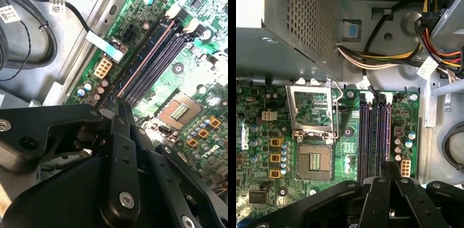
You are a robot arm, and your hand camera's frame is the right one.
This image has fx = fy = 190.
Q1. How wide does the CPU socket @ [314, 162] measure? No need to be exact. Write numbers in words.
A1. four centimetres

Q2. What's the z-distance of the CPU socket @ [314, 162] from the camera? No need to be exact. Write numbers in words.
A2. twenty-two centimetres

